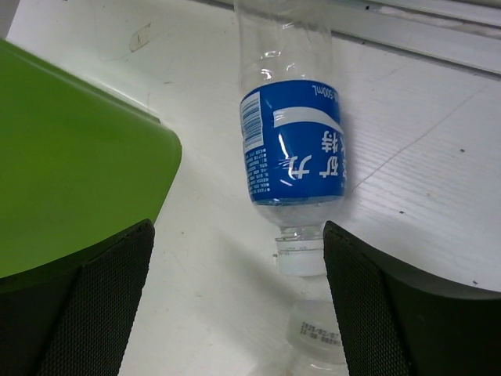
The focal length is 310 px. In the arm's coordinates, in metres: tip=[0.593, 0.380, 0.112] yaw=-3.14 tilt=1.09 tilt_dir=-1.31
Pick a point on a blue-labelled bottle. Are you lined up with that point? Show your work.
Blue-labelled bottle: pixel (293, 133)
Spot straight below the gripper: (275, 229)
Error right in the picture ≈ 0.019 m
Error up in the picture ≈ 0.053 m
Picture right, in the arm's axes = (cos(yaw), sin(yaw)) = (cos(-3.14), sin(-3.14)) = (-1.000, -0.002)
Picture up, in the arm's axes = (-sin(yaw), cos(yaw)) = (0.002, -1.000)
Move = error right × picture right + error up × picture up = 0.019 × (-1.000, -0.002) + 0.053 × (0.002, -1.000) = (-0.019, -0.053) m
New position = tip + move = (0.593, 0.380) + (-0.019, -0.053) = (0.574, 0.327) m
Length of the move = √((-0.019)² + (-0.053)²) = 0.056 m
Lined up (within 0.02 m)? 0.056 ≥ 0.02, so no
